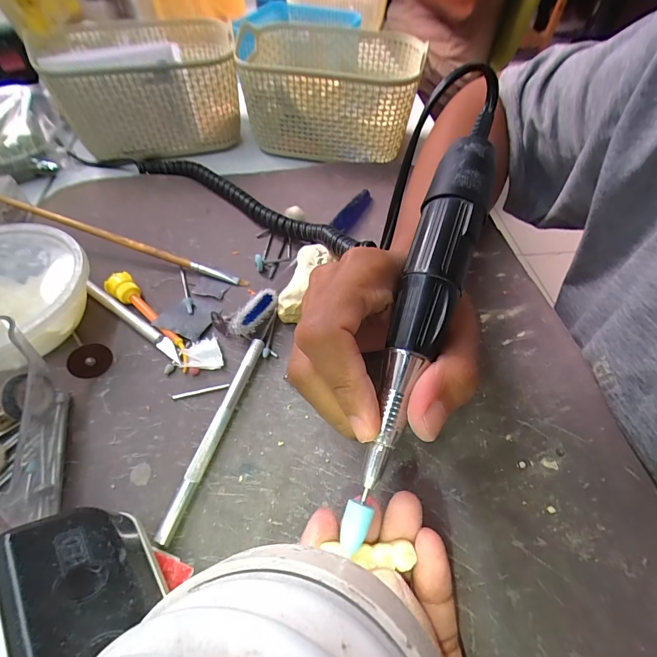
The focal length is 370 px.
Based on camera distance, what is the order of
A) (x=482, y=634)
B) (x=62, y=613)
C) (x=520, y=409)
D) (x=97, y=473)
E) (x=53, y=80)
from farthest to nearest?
(x=53, y=80) > (x=520, y=409) > (x=97, y=473) > (x=482, y=634) > (x=62, y=613)

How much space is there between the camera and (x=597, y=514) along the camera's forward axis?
18.4 cm

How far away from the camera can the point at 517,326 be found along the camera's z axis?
255mm

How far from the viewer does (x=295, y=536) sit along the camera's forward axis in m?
0.177

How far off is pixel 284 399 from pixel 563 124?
0.919 feet

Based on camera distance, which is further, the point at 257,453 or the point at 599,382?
the point at 599,382

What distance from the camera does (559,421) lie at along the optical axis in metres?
0.214

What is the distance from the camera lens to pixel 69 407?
210 mm

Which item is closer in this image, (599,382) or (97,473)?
(97,473)

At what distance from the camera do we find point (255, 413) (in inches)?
8.37

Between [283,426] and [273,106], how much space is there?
0.290 metres

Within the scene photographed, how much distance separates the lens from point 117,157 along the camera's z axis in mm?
363

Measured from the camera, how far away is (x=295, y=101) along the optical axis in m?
0.329

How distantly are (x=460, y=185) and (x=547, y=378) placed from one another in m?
0.143

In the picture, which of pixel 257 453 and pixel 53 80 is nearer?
pixel 257 453

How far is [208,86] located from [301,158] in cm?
10.1

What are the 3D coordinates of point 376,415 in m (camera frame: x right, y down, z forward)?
(0.017, 0.032, 0.134)

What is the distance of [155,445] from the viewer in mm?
201

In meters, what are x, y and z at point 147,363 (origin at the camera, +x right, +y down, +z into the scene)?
(-0.114, 0.022, 0.232)

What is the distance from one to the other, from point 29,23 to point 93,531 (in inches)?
30.89

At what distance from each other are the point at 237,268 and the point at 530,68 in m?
0.279

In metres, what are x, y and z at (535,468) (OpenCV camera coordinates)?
(0.111, 0.075, 0.198)

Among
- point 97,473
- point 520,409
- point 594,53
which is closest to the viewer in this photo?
point 97,473
